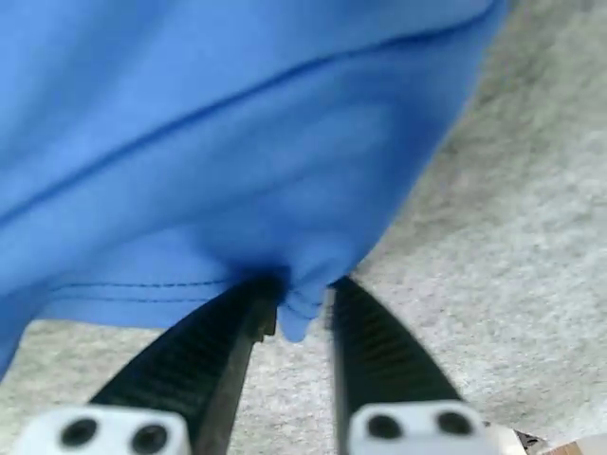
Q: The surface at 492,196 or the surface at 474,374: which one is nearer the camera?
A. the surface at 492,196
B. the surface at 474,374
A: A
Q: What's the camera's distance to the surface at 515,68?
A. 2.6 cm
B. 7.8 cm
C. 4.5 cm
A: B
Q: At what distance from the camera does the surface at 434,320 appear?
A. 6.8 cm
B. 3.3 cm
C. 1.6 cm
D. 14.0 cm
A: D
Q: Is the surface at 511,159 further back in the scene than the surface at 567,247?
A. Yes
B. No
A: B
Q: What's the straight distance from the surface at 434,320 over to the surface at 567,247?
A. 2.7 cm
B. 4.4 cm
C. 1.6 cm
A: B
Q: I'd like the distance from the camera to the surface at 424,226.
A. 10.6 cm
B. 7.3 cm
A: A
